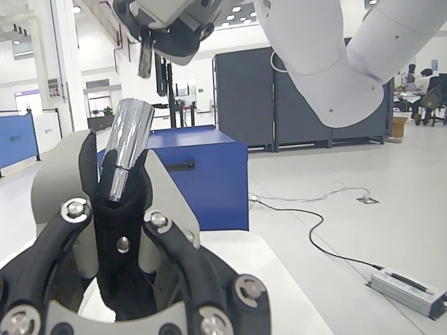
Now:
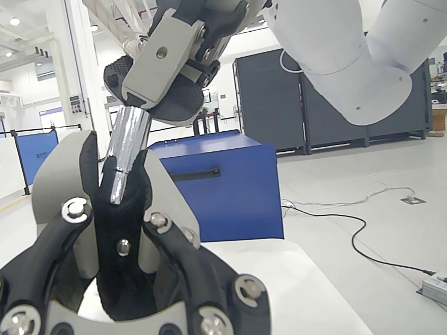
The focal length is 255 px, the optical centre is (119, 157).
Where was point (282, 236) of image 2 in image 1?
[247, 228]
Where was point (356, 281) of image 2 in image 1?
[311, 272]
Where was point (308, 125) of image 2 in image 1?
[278, 124]
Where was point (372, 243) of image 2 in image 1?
[328, 238]
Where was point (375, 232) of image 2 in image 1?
[331, 227]
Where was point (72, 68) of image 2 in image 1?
[51, 49]
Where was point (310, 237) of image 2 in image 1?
[272, 230]
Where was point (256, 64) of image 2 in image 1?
[234, 61]
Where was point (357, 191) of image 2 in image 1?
[317, 188]
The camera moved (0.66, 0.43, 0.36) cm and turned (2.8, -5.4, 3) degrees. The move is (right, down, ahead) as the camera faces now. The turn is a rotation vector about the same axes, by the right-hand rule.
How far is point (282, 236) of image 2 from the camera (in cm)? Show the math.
Same point in image 1: (247, 228)
Lens distortion: small
With the camera's turn undone = (247, 228) rotated by (-2.8, 5.4, -3) degrees = (285, 238)
Parallax in x = 285 − 282 = 3 px, too small to triangulate
Depth by eye ≈ 62.5 cm
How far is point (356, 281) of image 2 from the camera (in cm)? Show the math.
Same point in image 1: (311, 272)
Lens distortion: too large to triangulate
Depth by eye ≈ 115.0 cm
